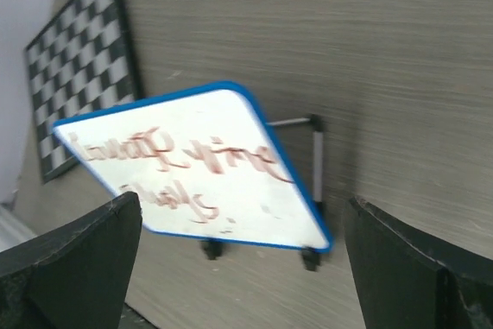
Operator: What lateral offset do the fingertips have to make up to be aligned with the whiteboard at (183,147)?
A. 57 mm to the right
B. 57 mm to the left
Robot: B.
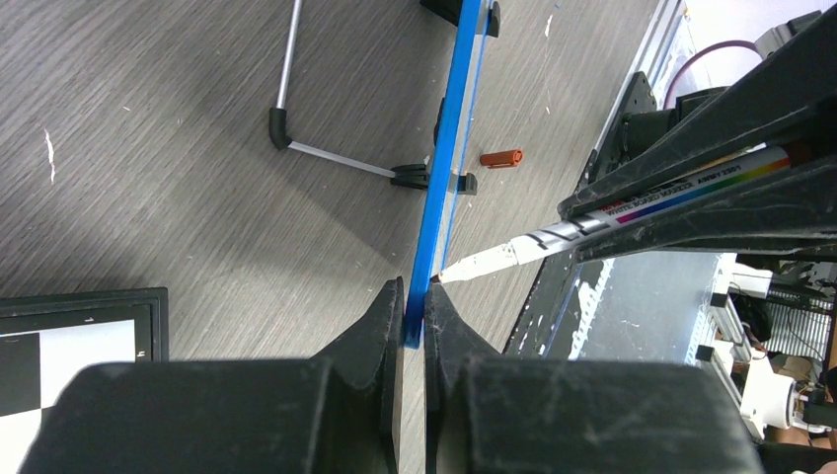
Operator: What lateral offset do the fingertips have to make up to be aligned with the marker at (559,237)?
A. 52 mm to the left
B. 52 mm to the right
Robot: B.
